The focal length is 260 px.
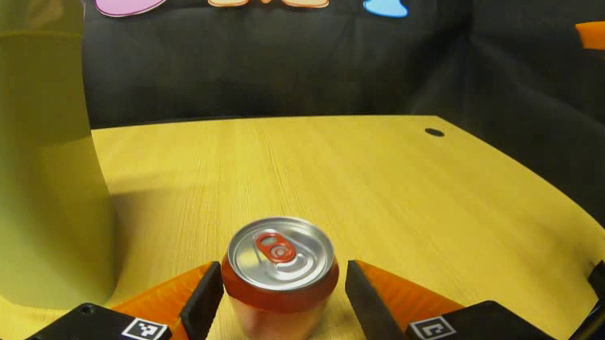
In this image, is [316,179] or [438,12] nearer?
[316,179]

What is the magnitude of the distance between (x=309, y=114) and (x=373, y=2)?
1.486 feet

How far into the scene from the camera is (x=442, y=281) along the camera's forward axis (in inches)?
8.51

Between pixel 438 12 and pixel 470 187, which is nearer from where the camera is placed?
pixel 470 187

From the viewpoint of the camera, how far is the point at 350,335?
0.563 ft

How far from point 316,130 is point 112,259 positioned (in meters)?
0.463

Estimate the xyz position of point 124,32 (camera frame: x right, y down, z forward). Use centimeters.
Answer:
(-48.5, -42.3, 47.3)

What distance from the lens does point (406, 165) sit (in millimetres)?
433

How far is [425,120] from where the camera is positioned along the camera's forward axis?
68.6cm

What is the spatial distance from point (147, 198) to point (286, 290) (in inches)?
11.08

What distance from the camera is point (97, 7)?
0.394 metres

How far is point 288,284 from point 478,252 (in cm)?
27.1

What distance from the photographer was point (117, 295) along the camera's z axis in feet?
0.546

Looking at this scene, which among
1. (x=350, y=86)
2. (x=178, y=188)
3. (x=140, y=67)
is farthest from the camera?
(x=350, y=86)

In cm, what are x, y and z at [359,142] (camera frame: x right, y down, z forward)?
(11.8, -6.3, 51.0)

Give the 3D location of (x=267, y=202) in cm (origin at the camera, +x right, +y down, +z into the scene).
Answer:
(-4.4, 4.8, 32.2)

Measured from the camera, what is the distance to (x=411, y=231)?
0.937ft

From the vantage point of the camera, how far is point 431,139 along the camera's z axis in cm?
55.1

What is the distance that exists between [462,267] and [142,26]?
0.870 metres

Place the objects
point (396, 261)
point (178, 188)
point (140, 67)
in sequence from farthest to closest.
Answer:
point (140, 67), point (178, 188), point (396, 261)

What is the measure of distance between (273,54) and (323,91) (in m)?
0.193

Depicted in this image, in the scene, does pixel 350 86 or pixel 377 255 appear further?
pixel 350 86

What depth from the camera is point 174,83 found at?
1.967 feet
